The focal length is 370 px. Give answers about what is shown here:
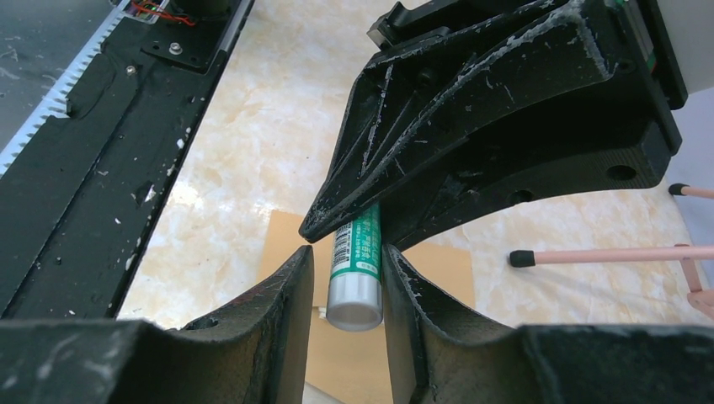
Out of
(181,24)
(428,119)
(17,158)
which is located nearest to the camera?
(428,119)

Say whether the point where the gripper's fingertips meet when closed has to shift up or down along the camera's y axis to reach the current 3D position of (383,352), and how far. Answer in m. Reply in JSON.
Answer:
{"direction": "down", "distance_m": 0.111}

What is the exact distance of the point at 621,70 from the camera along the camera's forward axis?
96 mm

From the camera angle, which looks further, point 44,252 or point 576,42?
point 44,252

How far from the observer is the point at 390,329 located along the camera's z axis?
11.6cm

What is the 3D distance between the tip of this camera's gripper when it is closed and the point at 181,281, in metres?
0.214

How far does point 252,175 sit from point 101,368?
35.2cm

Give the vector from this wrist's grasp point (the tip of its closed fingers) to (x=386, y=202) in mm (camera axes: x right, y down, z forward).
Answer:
(17, -21, 14)

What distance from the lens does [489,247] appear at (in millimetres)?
419

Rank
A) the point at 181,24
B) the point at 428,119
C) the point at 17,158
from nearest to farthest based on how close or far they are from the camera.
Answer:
the point at 428,119 < the point at 17,158 < the point at 181,24

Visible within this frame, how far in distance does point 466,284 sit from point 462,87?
31.6 centimetres

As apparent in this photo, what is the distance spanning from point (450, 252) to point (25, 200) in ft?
1.276

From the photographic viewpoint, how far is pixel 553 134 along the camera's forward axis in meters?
0.121

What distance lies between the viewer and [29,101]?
32.8 cm

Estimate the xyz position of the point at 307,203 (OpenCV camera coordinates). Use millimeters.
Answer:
(-51, -1, 373)

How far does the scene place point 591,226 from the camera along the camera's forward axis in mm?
489

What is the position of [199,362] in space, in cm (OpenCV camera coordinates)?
(-1.9, 1.9, 4.4)

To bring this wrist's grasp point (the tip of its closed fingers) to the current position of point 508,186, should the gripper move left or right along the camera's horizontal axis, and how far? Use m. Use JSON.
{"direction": "right", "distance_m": 0.058}

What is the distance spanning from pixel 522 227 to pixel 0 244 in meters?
0.506

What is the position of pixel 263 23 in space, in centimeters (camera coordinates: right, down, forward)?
(-12.4, -24.1, 48.0)

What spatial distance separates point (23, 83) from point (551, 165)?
44.3 centimetres

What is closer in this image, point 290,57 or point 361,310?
point 361,310

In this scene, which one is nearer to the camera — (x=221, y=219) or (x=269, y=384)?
(x=269, y=384)

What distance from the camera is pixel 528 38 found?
0.291 ft

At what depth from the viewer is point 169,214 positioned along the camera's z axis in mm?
326

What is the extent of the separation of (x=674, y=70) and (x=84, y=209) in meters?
0.379

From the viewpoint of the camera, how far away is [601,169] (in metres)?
0.113
